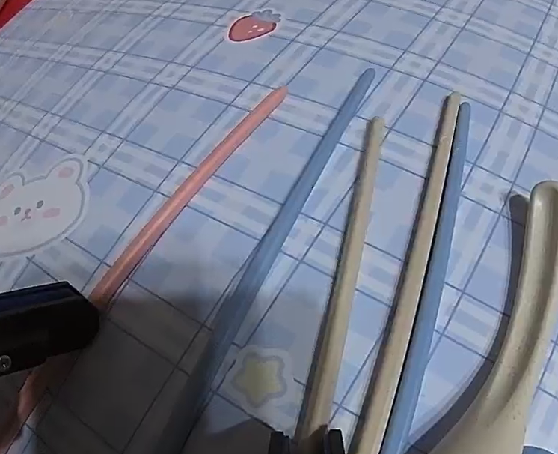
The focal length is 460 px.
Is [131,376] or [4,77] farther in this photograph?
[4,77]

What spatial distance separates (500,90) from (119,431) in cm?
20.0

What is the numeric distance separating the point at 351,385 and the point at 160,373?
0.061 meters

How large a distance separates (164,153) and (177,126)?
0.58 inches

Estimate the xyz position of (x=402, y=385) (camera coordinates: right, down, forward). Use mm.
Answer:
(35, 45, 123)

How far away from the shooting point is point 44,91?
0.780ft

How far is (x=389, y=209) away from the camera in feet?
0.511

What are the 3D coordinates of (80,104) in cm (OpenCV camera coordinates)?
(-10.2, -6.8, 22.0)

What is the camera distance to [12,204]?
0.637 feet

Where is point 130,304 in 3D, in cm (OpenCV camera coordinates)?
(-5.2, 2.6, 15.4)

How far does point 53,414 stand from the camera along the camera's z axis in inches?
5.44

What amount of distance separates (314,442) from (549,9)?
25.6cm

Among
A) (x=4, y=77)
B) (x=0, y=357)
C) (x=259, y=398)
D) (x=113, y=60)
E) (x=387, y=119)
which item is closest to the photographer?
(x=0, y=357)

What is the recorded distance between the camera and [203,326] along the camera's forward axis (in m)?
0.145

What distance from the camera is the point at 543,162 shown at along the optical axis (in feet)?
0.517

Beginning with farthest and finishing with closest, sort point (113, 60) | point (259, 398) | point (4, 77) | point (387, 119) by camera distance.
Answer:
point (4, 77), point (113, 60), point (387, 119), point (259, 398)

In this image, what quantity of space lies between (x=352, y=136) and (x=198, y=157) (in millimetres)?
61

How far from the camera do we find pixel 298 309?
0.468 feet

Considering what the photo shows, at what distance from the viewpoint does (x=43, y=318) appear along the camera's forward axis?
0.425 feet

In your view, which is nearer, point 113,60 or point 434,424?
point 434,424

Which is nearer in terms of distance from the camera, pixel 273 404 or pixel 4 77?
pixel 273 404

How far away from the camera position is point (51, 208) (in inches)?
7.34
